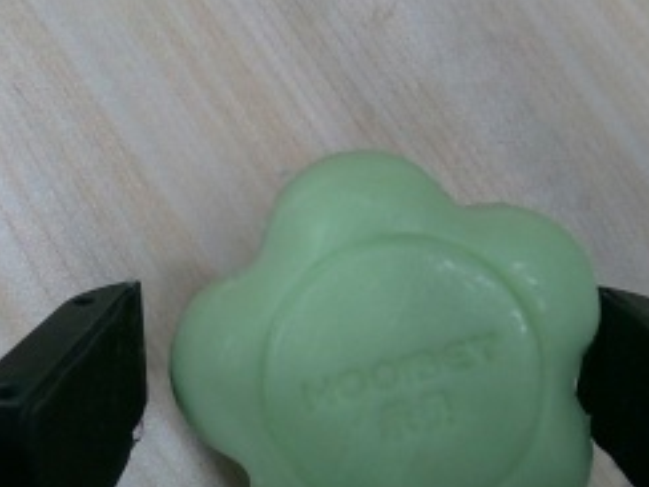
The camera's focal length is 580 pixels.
Operator: How far from the camera would you say the spot at pixel (163,200) is?
Robot: 0.113 meters.
Operator: Where in the image can you see the green flower-shaped soap?
Robot: (389,373)
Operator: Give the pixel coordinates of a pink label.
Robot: I'd need a view that shows the pink label, and this one doesn't.
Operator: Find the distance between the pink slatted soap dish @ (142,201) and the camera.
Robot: I don't see any pink slatted soap dish in this image.
